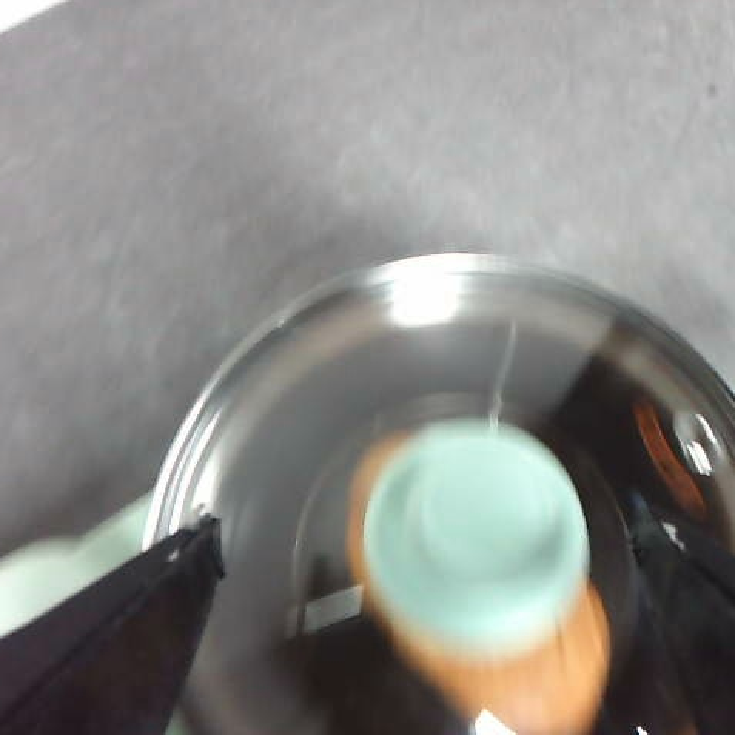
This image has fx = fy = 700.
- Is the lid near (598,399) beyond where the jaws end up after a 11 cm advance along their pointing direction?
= No.
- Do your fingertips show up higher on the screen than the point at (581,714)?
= Yes.
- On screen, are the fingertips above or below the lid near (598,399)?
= Below.
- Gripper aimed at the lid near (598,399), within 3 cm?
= No.
